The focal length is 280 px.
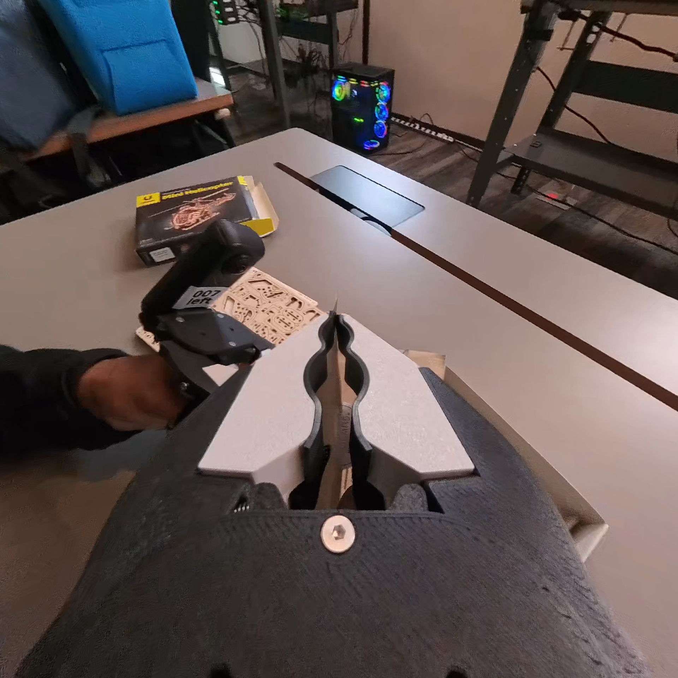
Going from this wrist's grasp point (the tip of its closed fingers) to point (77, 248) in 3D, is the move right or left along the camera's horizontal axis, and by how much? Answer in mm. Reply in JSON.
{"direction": "left", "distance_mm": 462}

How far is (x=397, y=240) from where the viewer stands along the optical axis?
502 millimetres

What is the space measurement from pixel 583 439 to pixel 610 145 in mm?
2000

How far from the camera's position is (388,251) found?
1.537 ft

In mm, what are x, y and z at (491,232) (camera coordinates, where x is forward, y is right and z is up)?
(486, 261, 181)

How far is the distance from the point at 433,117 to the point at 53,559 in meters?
3.294

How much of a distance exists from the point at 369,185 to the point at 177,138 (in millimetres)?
1087

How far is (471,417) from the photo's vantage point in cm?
7.9

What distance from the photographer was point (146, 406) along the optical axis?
0.218 meters

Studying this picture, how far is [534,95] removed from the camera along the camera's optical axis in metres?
1.915

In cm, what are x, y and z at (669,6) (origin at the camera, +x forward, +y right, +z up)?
(80.5, 93.5, 94.2)

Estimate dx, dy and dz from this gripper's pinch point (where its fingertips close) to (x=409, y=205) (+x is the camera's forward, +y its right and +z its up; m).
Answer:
(0.394, 0.138, 0.242)

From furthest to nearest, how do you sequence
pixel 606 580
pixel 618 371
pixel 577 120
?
pixel 577 120
pixel 618 371
pixel 606 580

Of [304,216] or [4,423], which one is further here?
[304,216]

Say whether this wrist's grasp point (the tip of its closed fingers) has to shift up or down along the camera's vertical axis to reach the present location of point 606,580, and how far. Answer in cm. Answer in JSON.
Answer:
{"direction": "down", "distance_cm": 20.3}

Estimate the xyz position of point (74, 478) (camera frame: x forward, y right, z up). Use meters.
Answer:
(0.280, -0.260, -0.137)

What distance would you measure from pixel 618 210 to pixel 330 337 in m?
2.564

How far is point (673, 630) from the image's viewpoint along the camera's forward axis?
0.670 ft

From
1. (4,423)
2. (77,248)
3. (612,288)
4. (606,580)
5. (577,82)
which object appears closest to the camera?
(606,580)

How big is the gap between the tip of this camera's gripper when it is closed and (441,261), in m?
0.358

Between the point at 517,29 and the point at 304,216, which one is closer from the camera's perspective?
the point at 304,216

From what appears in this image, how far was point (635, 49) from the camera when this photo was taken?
4.810 feet

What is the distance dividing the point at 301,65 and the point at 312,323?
3.377 metres

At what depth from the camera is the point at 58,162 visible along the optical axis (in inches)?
35.12

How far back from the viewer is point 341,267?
0.450 metres

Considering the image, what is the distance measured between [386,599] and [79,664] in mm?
42

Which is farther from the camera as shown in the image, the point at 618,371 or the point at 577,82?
the point at 577,82
